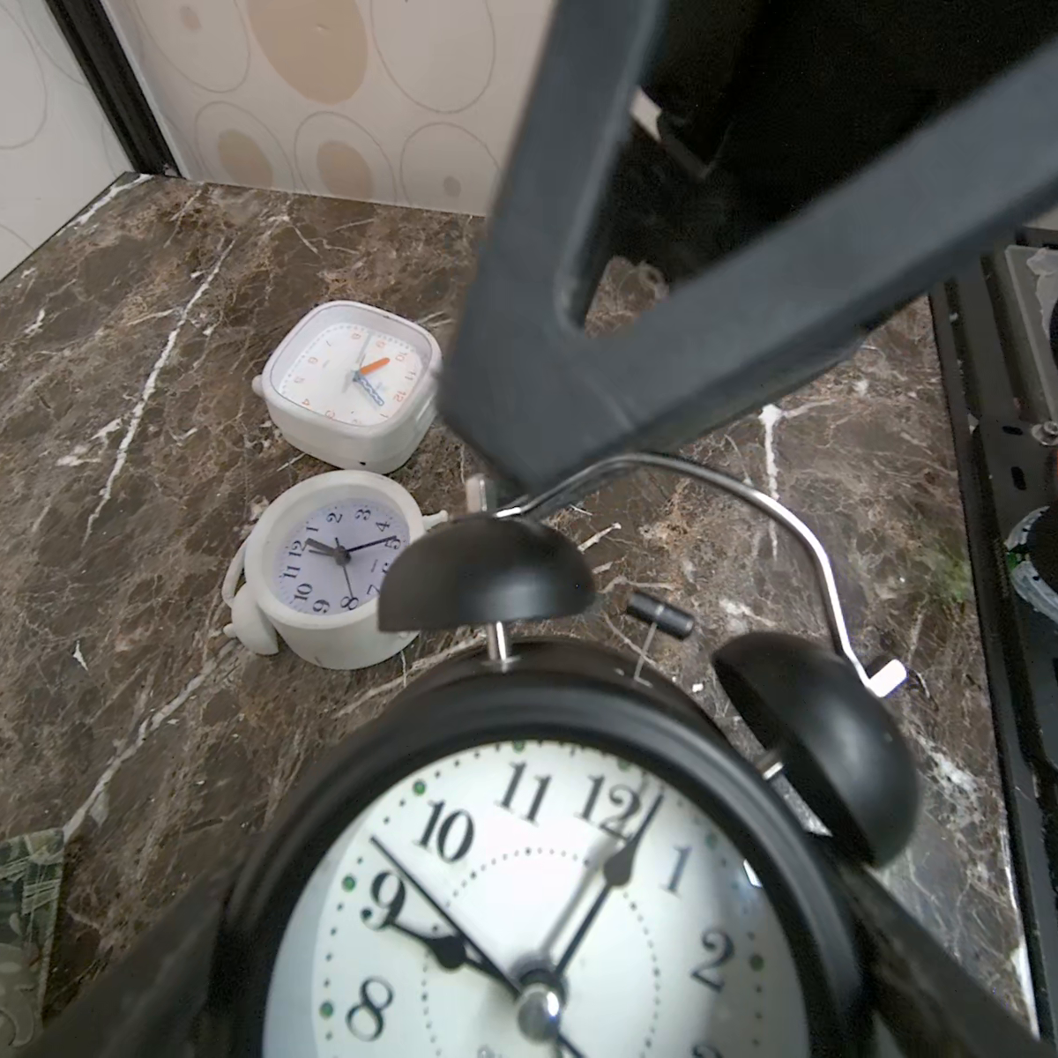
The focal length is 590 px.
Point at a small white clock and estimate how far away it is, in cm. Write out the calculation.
Pixel: (345, 383)
Opposite edges: (278, 347), (430, 423)
Size in pixels = √((430 − 278)² + (423 − 347)²) = 170 px
Actual size ≈ 9.8 cm
Distance = focal length × actual size ÷ size in pixels = 590 × 9.8 ÷ 170 = 34.0 cm
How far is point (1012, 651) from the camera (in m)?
0.283
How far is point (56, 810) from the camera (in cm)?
26.3
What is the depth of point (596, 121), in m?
0.056
